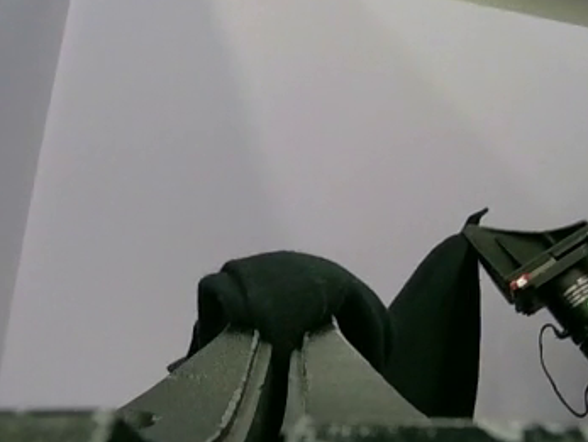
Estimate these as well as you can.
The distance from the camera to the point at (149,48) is 1.088m.
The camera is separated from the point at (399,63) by 0.979m.
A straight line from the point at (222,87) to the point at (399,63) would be 0.280m long.
